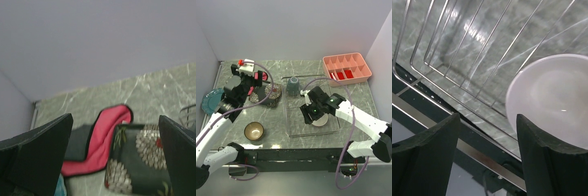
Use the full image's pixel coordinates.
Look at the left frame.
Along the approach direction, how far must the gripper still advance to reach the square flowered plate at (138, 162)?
approximately 0.062 metres
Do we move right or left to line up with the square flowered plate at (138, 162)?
right
